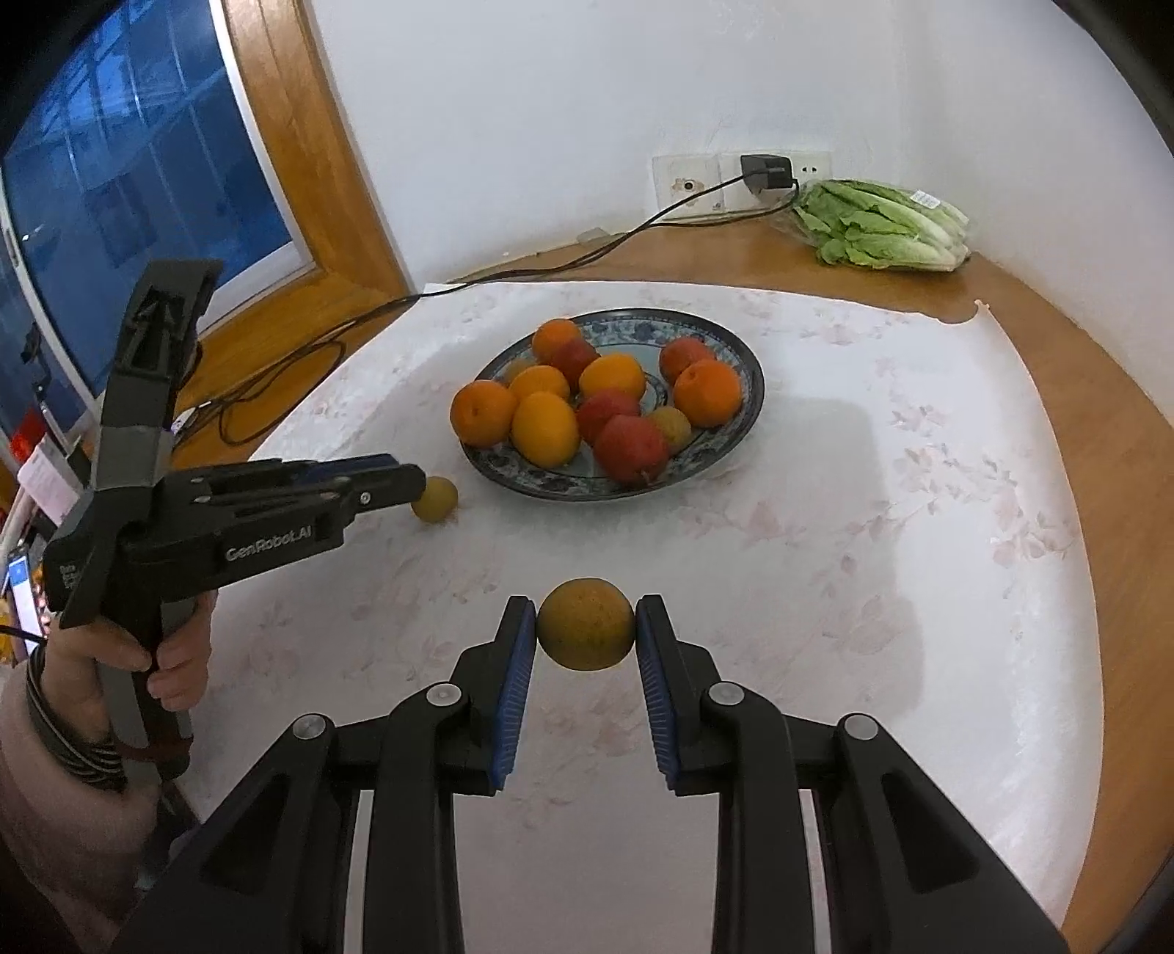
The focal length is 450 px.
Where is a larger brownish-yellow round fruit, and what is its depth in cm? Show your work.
Location: (585, 621)
Edges: (585, 579), (585, 670)
Size in pixels = 670 - 579 = 91 px
Real size ≈ 2.4 cm
Distance = focal length * real size / size in pixels = 450 * 2.4 / 91 = 11.9 cm
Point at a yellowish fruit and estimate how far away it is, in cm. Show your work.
Location: (438, 501)
Edges: (423, 521), (449, 480)
Size in pixels = sqrt((449 - 423)^2 + (521 - 480)^2) = 49 px
Real size ≈ 2.6 cm
Distance = focal length * real size / size in pixels = 450 * 2.6 / 49 = 23.9 cm
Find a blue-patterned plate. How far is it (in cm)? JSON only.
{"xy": [637, 332], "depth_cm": 30.1}
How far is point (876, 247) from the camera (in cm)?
33.8
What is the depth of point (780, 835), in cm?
4.4
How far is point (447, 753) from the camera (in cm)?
6.8
